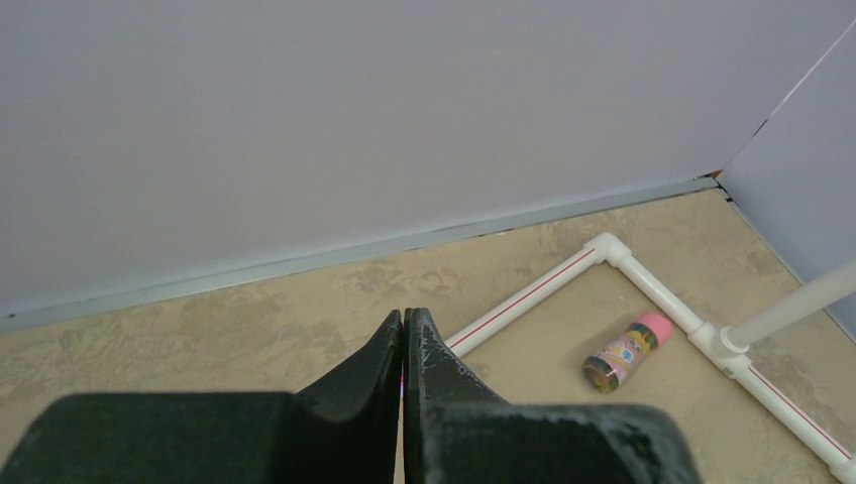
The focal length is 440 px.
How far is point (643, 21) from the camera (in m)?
0.45
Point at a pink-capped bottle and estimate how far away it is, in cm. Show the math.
Pixel: (608, 367)
Edge pixels: (617, 338), (639, 363)
Size in pixels = √((639 - 617)² + (363 - 338)²) = 33 px
Real size ≈ 3.6 cm
Distance from the camera = focal length · real size / size in pixels = 440 · 3.6 / 33 = 48.0 cm
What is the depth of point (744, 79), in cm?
58.5
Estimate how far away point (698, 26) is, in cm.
48.2
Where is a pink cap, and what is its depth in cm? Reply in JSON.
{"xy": [652, 320], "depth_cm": 52.5}
